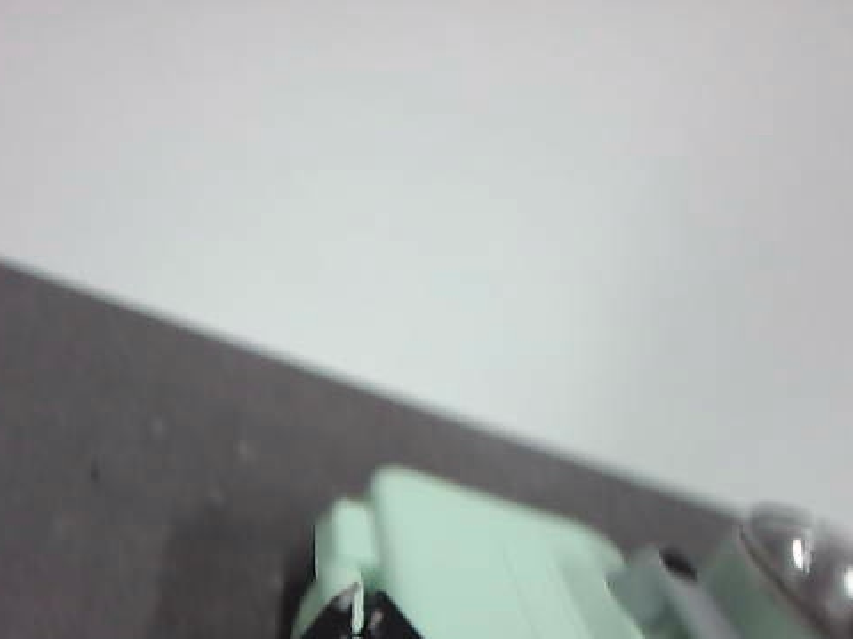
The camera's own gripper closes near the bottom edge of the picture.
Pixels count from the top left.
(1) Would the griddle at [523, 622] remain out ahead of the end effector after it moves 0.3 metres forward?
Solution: nope
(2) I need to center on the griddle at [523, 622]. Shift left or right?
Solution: Confirmed: right.
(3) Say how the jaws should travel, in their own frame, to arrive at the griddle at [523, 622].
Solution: Move the gripper 0.076 metres to the right, 0.147 metres down and 0.218 metres forward.
